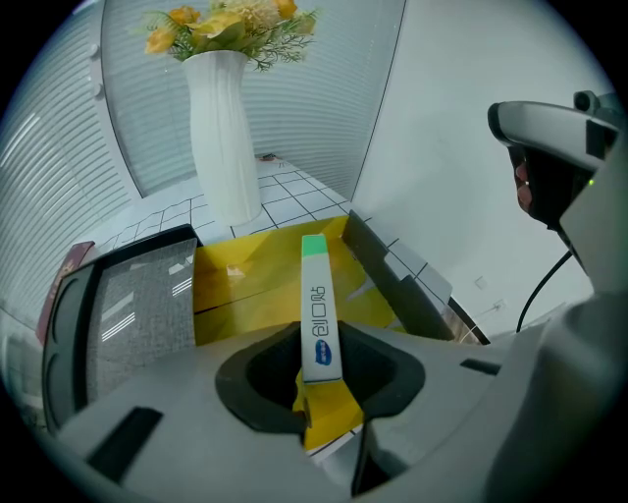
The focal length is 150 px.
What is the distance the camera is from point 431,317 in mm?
119

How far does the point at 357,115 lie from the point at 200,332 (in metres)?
0.941

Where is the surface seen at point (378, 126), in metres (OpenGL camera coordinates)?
(0.361, 0.717, -0.668)

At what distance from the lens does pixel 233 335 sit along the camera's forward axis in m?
0.125

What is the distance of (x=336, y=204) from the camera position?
11.82 inches

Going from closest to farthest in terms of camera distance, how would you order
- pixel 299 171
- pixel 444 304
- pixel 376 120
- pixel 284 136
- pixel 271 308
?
pixel 271 308 → pixel 444 304 → pixel 299 171 → pixel 284 136 → pixel 376 120

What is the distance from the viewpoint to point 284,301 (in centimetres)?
15.7

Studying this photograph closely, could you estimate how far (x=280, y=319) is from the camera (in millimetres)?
144

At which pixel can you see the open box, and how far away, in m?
(250, 280), 0.166 m

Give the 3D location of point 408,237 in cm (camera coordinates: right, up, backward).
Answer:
(67.4, 9.6, -96.8)

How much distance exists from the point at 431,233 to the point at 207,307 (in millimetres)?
1136

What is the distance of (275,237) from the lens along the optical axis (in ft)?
0.571

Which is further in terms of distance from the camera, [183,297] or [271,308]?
[271,308]

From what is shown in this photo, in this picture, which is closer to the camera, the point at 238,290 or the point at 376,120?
the point at 238,290

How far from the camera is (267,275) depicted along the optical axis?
6.83 inches

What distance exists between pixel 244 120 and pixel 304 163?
0.522 meters

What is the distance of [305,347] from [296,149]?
65.7cm

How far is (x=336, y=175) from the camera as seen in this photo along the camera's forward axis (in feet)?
2.590
